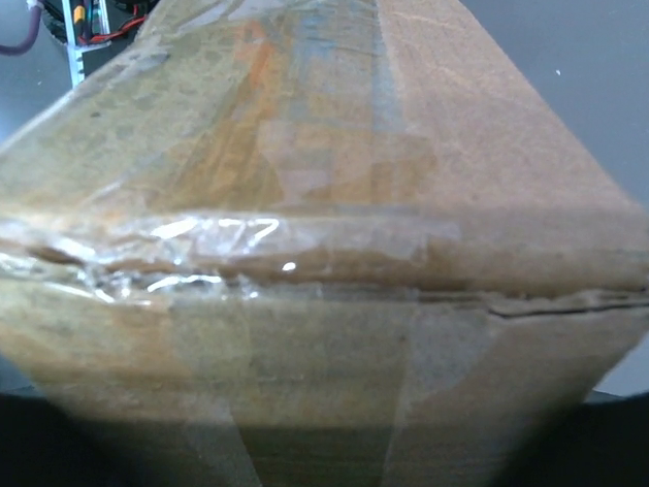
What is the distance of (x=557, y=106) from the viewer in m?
0.319

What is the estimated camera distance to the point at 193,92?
6.9cm

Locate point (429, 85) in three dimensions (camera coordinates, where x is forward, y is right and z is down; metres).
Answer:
(0.073, 0.019, -0.029)

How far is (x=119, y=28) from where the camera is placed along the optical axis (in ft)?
1.186

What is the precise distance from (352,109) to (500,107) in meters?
0.027

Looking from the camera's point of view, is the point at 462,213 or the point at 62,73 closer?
the point at 462,213

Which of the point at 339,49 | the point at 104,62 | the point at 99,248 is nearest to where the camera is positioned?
the point at 99,248

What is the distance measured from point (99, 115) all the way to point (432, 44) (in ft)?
0.224

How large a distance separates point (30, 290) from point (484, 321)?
0.187 feet

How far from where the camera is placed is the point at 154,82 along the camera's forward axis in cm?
7.2

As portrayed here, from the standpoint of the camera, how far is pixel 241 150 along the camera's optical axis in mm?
57

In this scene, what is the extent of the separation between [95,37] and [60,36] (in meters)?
0.039

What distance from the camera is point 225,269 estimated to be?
0.162ft

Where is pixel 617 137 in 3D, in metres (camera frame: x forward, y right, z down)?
(0.313, 0.230, -0.083)

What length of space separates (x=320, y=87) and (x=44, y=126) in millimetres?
44

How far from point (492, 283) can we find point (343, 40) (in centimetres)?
6.3

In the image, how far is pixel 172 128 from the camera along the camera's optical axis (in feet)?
0.202

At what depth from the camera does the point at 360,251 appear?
0.160 ft

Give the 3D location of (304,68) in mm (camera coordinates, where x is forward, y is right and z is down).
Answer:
(76, -4, -33)

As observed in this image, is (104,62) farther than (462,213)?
Yes

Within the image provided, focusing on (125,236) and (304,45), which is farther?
(304,45)

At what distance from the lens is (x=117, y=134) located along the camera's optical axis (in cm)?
6.0

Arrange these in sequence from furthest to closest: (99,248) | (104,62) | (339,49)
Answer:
1. (104,62)
2. (339,49)
3. (99,248)
